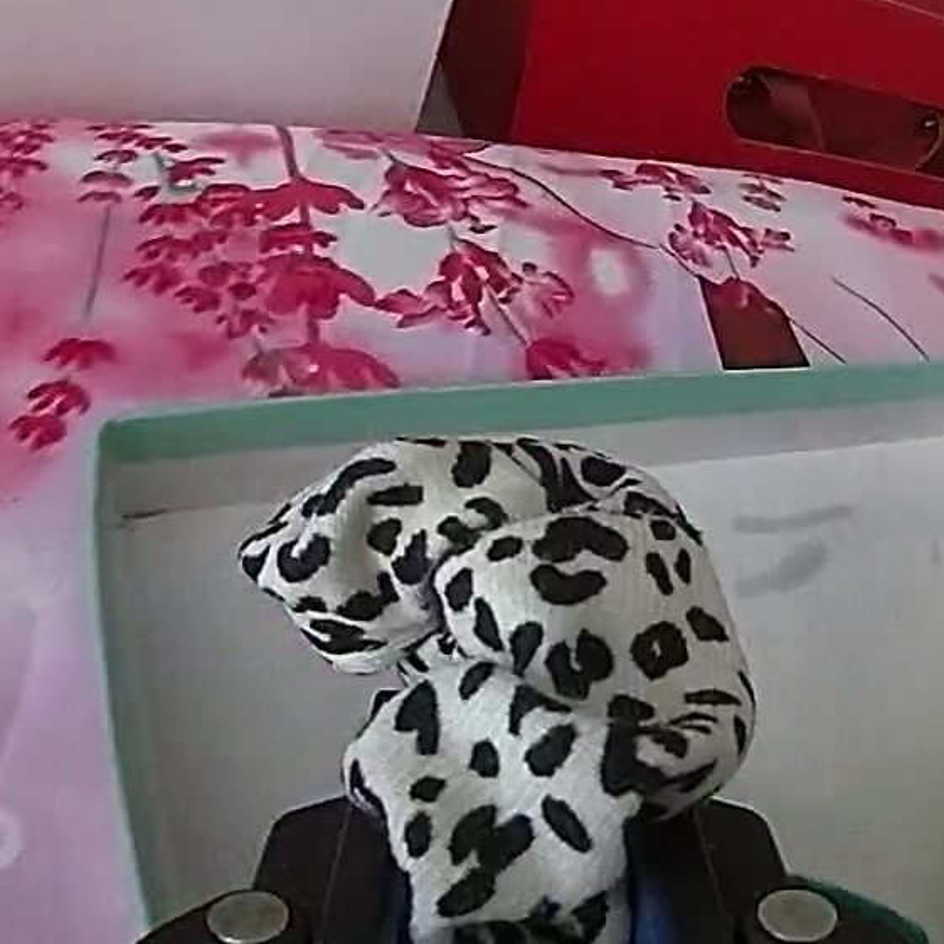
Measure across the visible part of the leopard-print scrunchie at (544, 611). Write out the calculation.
Physical size ≈ 4.0 cm
Edges: (359, 805), (752, 699)
Size in pixels = √((752 - 359)² + (805 - 699)²) = 407 px
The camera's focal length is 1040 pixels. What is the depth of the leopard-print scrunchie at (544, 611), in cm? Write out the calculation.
Distance from the camera = focal length · physical size / size in pixels = 1040 · 4.0 / 407 = 10.2 cm
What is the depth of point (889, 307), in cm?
31.2
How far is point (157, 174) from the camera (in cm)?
26.4
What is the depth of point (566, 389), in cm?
21.5
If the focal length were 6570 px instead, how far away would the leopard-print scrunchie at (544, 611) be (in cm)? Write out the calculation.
Distance from the camera = focal length · physical size / size in pixels = 6570 · 4.0 / 407 = 64.6 cm
